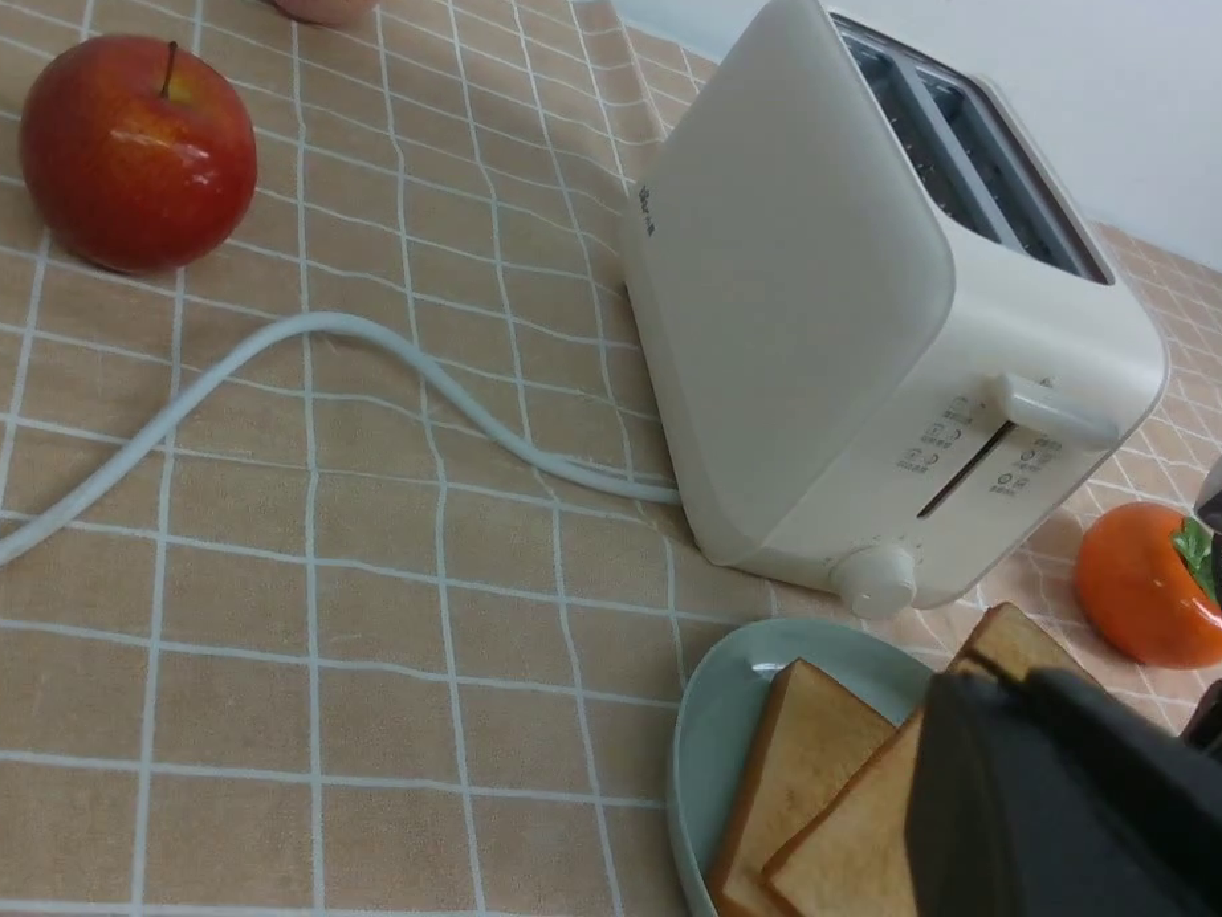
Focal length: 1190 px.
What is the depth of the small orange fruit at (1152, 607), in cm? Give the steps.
True span: about 8.0 cm
Edge pixels: (1129, 502), (1165, 667)
Span in pixels = sqrt((1165 - 1129)^2 + (667 - 502)^2) = 169 px
Depth = focal length * true span / span in pixels = 1190 * 8.0 / 169 = 56.3 cm
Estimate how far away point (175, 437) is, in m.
0.393
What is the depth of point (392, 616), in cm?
39.4
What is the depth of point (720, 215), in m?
0.504
